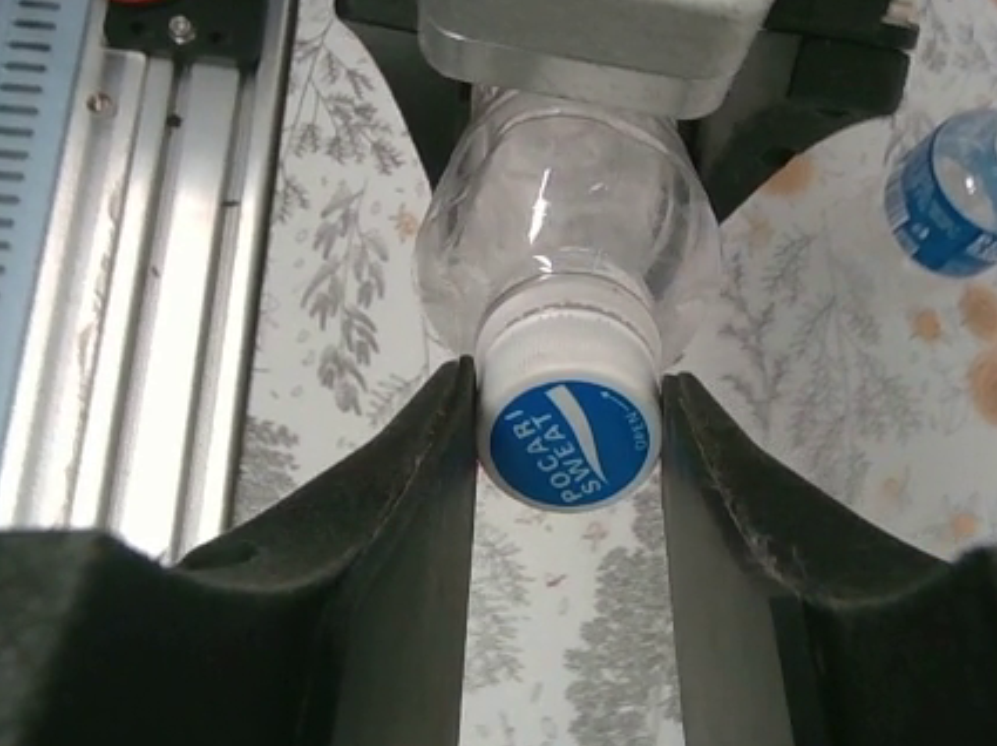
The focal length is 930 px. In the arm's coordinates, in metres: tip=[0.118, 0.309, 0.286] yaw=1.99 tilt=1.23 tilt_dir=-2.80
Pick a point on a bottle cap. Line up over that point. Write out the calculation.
Bottle cap: at (568, 416)
Spot straight below the gripper: (573, 389)
Offset right in the image ~ -0.002 m
Offset up in the image ~ -0.005 m
Image right, in the arm's axes = (cos(yaw), sin(yaw)) = (cos(1.99), sin(1.99)) = (-0.407, 0.913)
Image up, in the arm's axes = (-sin(yaw), cos(yaw)) = (-0.913, -0.407)
Move = offset right * image right + offset up * image up = -0.002 * (-0.407, 0.913) + (-0.005) * (-0.913, -0.407) = (0.005, 0.000) m
Target = tip + move = (0.118, 0.309) + (0.005, 0.000) = (0.123, 0.309) m
Length of the move = sqrt(0.005**2 + 0.000**2) = 0.005 m
Lined up already (within 0.02 m)? 0.005 < 0.02, so yes
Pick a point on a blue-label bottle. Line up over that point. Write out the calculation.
Blue-label bottle: at (972, 188)
Spot straight below the gripper: (573, 389)
Offset right in the image ~ 0.201 m
Offset up in the image ~ 0.130 m
Image right, in the arm's axes = (cos(yaw), sin(yaw)) = (cos(1.99), sin(1.99)) = (-0.407, 0.913)
Image up, in the arm's axes = (-sin(yaw), cos(yaw)) = (-0.913, -0.407)
Move = offset right * image right + offset up * image up = 0.201 * (-0.407, 0.913) + 0.130 * (-0.913, -0.407) = (-0.200, 0.131) m
Target = tip + move = (0.118, 0.309) + (-0.200, 0.131) = (-0.082, 0.440) m
Length of the move = sqrt((-0.200)**2 + 0.131**2) = 0.239 m
Lined up already (within 0.02 m)? 0.239 >= 0.02, so no
